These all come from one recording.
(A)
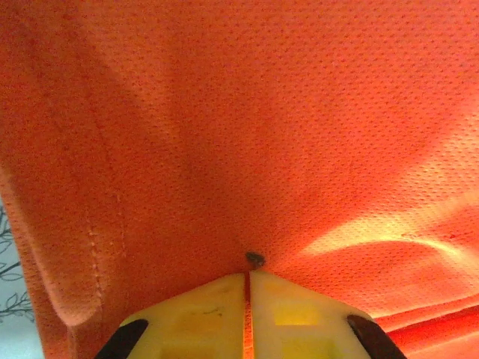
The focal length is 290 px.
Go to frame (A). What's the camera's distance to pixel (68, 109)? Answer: 6.6 cm.
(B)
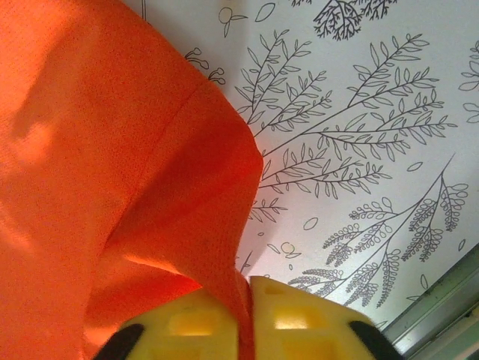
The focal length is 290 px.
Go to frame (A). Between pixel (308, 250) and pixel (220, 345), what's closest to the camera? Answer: Pixel (220, 345).
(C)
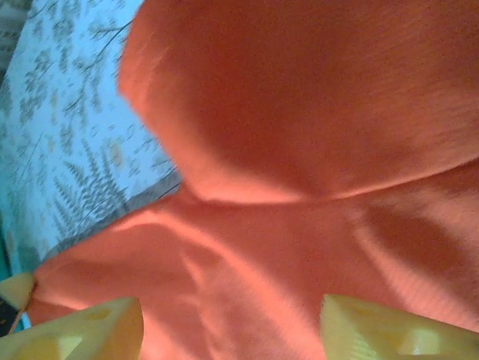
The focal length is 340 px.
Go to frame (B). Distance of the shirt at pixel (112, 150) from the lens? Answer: 14.2 cm.
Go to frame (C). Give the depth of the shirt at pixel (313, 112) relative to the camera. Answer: 10.7 cm.
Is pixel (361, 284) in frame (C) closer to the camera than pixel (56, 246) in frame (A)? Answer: Nope.
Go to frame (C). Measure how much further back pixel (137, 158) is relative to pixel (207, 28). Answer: 8.2 cm.
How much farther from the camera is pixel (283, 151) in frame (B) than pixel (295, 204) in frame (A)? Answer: 4.2 cm.
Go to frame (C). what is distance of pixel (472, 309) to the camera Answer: 9.3 cm.
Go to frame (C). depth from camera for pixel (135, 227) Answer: 19.1 cm.
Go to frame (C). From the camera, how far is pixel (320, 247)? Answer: 11.8 cm.
